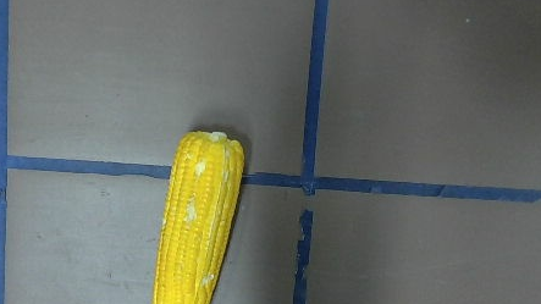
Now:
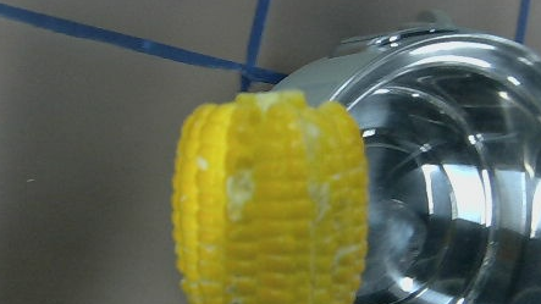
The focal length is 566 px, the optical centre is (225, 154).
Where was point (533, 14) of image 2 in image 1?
out of view
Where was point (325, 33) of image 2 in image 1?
out of view
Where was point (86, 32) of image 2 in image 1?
out of view
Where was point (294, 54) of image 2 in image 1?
out of view
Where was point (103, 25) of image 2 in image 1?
out of view
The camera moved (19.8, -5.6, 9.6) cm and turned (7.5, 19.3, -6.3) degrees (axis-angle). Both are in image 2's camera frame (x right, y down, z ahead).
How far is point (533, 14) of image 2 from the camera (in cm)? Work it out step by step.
In image 1: out of view, so can't triangulate
Estimated depth ≈ 51.6 cm
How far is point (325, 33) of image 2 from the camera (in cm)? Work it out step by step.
In image 1: out of view, so can't triangulate
Estimated depth ≈ 45.0 cm
